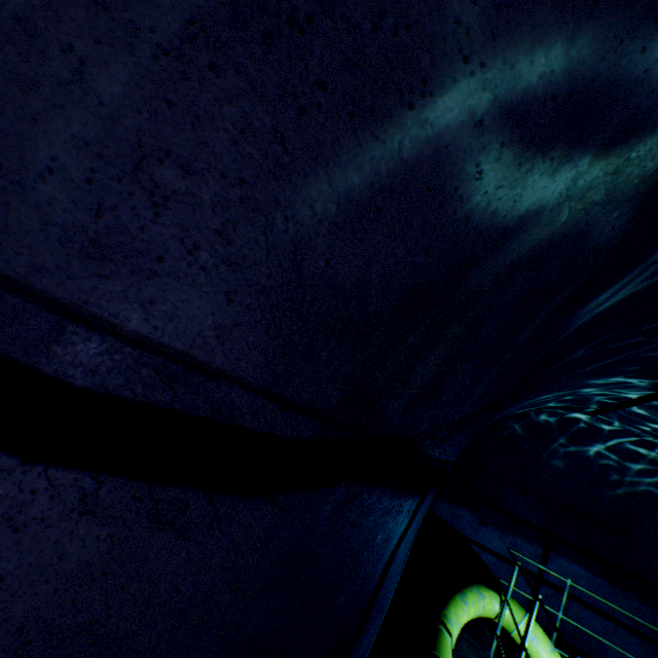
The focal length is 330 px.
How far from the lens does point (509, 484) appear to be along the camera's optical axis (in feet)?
22.8

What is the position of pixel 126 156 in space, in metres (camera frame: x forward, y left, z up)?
(0.45, 0.28, 0.24)

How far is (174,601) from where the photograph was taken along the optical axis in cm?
60

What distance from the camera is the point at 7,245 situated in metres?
0.45

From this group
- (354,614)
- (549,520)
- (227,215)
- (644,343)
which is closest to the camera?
(227,215)

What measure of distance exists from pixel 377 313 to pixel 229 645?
763 mm

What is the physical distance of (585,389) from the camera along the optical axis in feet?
13.3

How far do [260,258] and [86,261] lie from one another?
0.25m

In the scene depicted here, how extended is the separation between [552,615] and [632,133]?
8762mm

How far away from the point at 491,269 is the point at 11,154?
0.82 m

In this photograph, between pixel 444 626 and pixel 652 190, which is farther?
pixel 444 626

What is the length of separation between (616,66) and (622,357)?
2854 millimetres

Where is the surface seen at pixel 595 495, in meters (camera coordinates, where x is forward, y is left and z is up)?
(6.31, -5.12, -3.18)

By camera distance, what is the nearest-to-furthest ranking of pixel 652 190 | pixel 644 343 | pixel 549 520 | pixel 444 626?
pixel 652 190 → pixel 644 343 → pixel 444 626 → pixel 549 520

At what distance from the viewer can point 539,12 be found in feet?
1.56

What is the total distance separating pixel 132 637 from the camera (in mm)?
577

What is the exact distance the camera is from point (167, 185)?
1.52 ft

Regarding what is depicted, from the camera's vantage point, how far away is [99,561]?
54cm

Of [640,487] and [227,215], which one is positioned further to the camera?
[640,487]

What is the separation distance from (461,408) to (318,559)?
0.61m

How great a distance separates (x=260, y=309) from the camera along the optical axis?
1.83ft

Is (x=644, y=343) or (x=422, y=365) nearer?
(x=422, y=365)

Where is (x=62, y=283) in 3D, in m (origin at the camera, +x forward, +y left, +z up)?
(0.47, 0.38, 0.07)
